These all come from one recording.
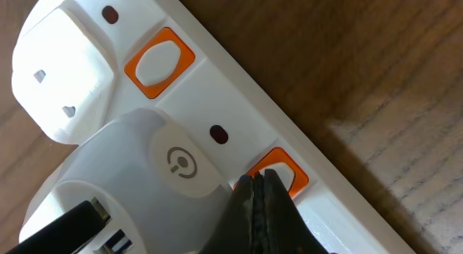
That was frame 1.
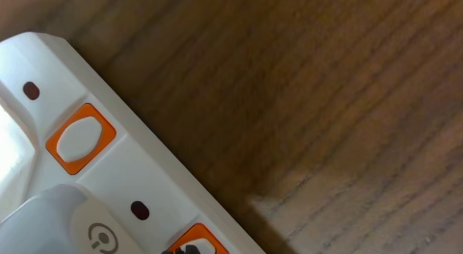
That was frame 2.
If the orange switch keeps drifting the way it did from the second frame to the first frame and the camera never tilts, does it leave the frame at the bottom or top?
Top
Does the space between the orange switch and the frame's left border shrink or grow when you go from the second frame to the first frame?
Grow
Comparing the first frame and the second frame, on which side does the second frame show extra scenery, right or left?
Right
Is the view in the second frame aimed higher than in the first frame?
Yes
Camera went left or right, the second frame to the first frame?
Left
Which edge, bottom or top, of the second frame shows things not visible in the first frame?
Top
